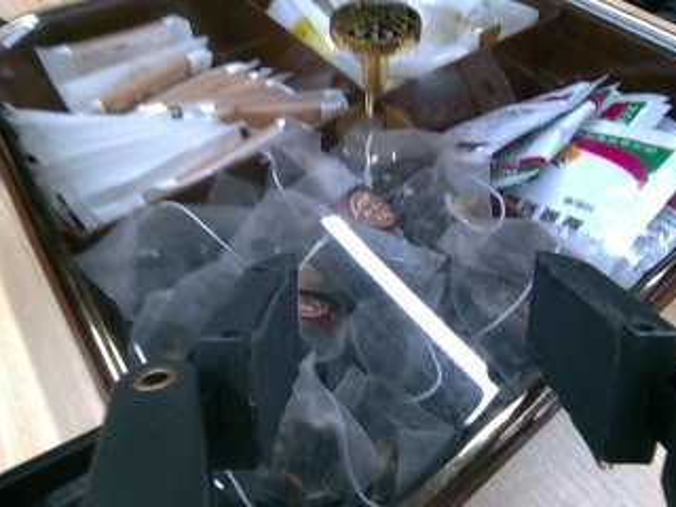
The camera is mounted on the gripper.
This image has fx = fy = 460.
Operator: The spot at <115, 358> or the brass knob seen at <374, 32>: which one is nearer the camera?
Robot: The spot at <115, 358>
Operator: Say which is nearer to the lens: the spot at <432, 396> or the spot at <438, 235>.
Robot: The spot at <432, 396>
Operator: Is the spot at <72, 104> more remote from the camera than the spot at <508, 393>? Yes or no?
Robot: Yes
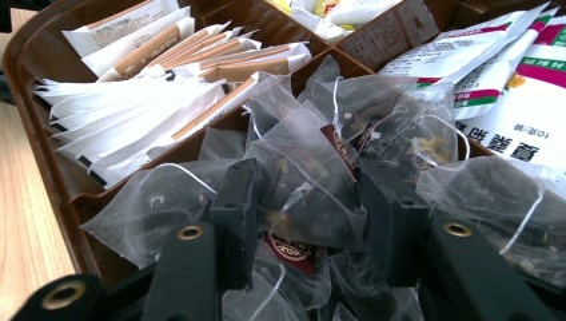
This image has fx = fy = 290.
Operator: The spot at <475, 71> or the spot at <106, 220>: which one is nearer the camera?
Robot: The spot at <106, 220>
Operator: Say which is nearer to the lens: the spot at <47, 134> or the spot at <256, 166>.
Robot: The spot at <256, 166>
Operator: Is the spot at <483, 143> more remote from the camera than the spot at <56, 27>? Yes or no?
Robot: No
